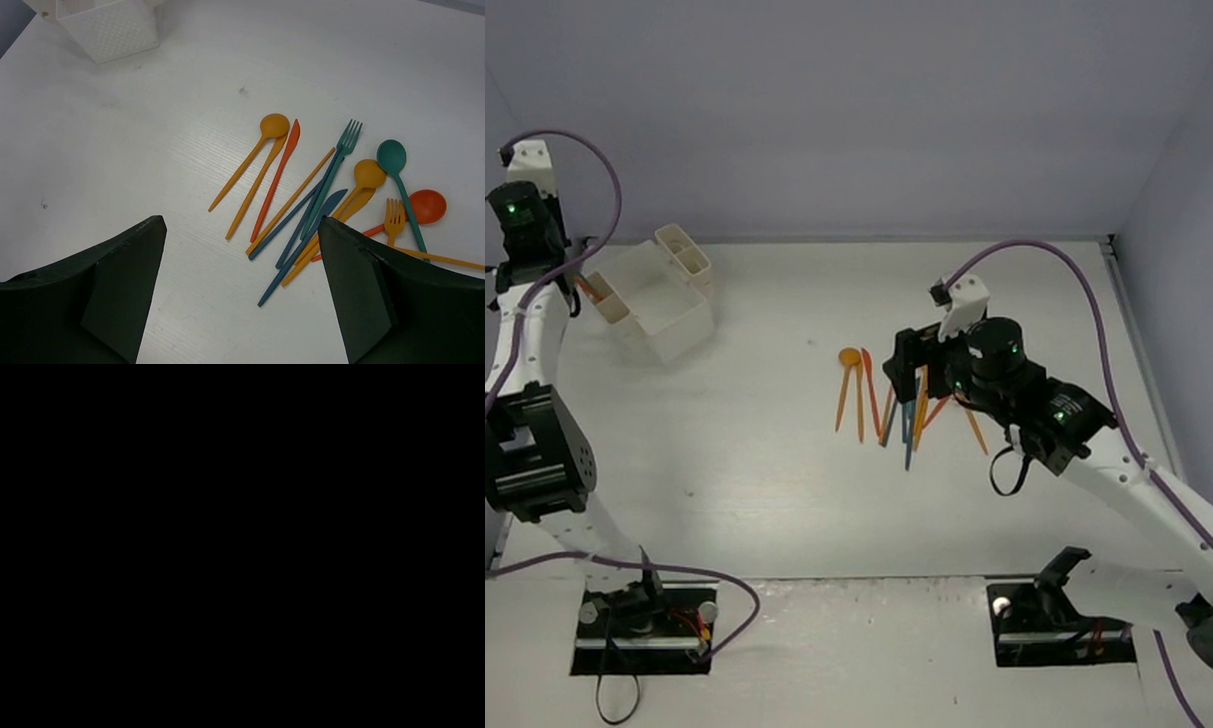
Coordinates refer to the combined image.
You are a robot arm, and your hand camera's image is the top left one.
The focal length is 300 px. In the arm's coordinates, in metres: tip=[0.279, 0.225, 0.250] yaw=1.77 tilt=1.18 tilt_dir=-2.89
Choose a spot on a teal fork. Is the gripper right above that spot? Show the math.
Teal fork: at (337, 159)
Where the gripper would land: (270, 258)
Error right in the picture ≈ 0.095 m
Error up in the picture ≈ 0.128 m
Picture right, in the arm's axes = (cos(yaw), sin(yaw)) = (cos(1.77), sin(1.77)) = (-0.198, 0.980)
Picture up, in the arm's axes = (-sin(yaw), cos(yaw)) = (-0.980, -0.198)
Move = error right * picture right + error up * picture up = 0.095 * (-0.198, 0.980) + 0.128 * (-0.980, -0.198) = (-0.144, 0.068) m
Target = tip + move = (0.279, 0.225) + (-0.144, 0.068) = (0.135, 0.293) m
Length of the move = sqrt((-0.144)^2 + 0.068^2) = 0.159 m
Lined up (within 0.02 m)? 0.159 >= 0.02, so no
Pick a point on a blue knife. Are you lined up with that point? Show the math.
Blue knife: at (305, 242)
Where the gripper would land: (270, 258)
Error right in the picture ≈ 0.045 m
Error up in the picture ≈ 0.020 m
Picture right, in the arm's axes = (cos(yaw), sin(yaw)) = (cos(1.77), sin(1.77)) = (-0.198, 0.980)
Picture up, in the arm's axes = (-sin(yaw), cos(yaw)) = (-0.980, -0.198)
Move = error right * picture right + error up * picture up = 0.045 * (-0.198, 0.980) + 0.020 * (-0.980, -0.198) = (-0.029, 0.040) m
Target = tip + move = (0.279, 0.225) + (-0.029, 0.040) = (0.250, 0.265) m
Length of the move = sqrt((-0.029)^2 + 0.040^2) = 0.049 m
Lined up (within 0.02 m)? 0.049 >= 0.02, so no
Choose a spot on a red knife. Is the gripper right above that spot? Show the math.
Red knife: at (280, 171)
Where the gripper would land: (270, 258)
Error right in the picture ≈ 0.018 m
Error up in the picture ≈ 0.117 m
Picture right, in the arm's axes = (cos(yaw), sin(yaw)) = (cos(1.77), sin(1.77)) = (-0.198, 0.980)
Picture up, in the arm's axes = (-sin(yaw), cos(yaw)) = (-0.980, -0.198)
Move = error right * picture right + error up * picture up = 0.018 * (-0.198, 0.980) + 0.117 * (-0.980, -0.198) = (-0.118, -0.006) m
Target = tip + move = (0.279, 0.225) + (-0.118, -0.006) = (0.161, 0.219) m
Length of the move = sqrt((-0.118)^2 + (-0.006)^2) = 0.118 m
Lined up (within 0.02 m)? 0.118 >= 0.02, so no
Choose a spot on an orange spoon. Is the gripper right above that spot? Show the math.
Orange spoon: at (261, 136)
Where the gripper would land: (270, 258)
Error right in the picture ≈ -0.007 m
Error up in the picture ≈ 0.170 m
Picture right, in the arm's axes = (cos(yaw), sin(yaw)) = (cos(1.77), sin(1.77)) = (-0.198, 0.980)
Picture up, in the arm's axes = (-sin(yaw), cos(yaw)) = (-0.980, -0.198)
Move = error right * picture right + error up * picture up = -0.007 * (-0.198, 0.980) + 0.170 * (-0.980, -0.198) = (-0.165, -0.041) m
Target = tip + move = (0.279, 0.225) + (-0.165, -0.041) = (0.114, 0.184) m
Length of the move = sqrt((-0.165)^2 + (-0.041)^2) = 0.170 m
Lined up (within 0.02 m)? 0.170 >= 0.02, so no
